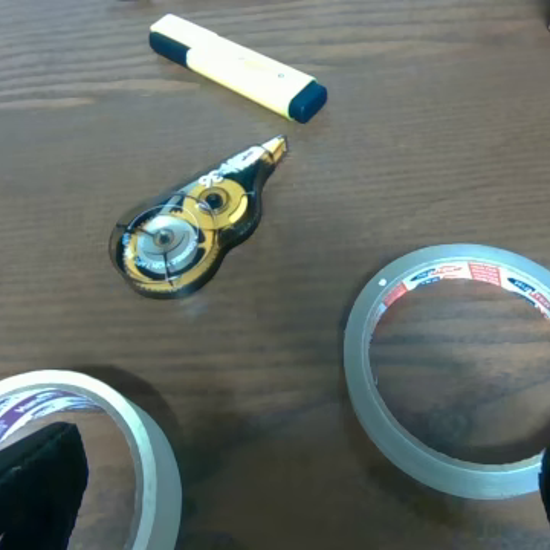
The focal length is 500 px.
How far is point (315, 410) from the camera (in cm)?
18.4
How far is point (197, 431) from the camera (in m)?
0.184
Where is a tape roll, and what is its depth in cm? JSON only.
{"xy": [474, 262], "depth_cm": 20.0}
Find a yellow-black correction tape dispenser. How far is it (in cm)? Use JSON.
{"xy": [174, 236], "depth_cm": 21.5}
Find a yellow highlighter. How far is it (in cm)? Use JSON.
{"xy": [266, 81], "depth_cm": 25.8}
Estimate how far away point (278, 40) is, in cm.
29.5
